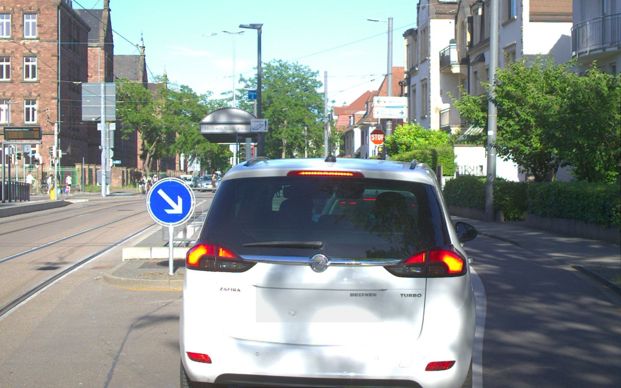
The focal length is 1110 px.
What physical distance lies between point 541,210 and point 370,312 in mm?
25024

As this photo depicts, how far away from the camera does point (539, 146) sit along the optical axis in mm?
34318

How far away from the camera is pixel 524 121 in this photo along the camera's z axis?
34680 millimetres

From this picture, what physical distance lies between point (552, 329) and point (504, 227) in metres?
19.7

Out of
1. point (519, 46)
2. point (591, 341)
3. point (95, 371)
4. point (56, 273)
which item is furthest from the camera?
point (519, 46)

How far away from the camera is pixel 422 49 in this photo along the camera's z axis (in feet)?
246

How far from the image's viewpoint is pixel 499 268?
61.3ft

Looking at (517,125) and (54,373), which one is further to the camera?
(517,125)

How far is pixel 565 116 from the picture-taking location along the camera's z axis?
30066 millimetres

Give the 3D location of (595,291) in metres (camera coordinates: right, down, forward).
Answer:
(3.95, 1.39, 15.26)

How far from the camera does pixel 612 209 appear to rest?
24517mm

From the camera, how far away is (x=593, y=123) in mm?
28151

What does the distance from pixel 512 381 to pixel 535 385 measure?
17 cm

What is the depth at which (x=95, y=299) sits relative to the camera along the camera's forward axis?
1341cm

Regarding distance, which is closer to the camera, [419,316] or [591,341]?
[419,316]

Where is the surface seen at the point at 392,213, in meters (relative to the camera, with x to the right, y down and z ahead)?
(0.49, 0.14, 6.42)

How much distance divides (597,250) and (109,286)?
38.7 ft

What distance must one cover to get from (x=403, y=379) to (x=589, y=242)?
63.1 feet

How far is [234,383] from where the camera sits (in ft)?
20.6

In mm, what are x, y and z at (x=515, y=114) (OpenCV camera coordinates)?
(6484, -2364, 34742)

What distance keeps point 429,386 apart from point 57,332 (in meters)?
5.51

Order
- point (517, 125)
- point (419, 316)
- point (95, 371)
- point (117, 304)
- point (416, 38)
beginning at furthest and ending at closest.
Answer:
1. point (416, 38)
2. point (517, 125)
3. point (117, 304)
4. point (95, 371)
5. point (419, 316)

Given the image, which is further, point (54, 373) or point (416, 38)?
point (416, 38)
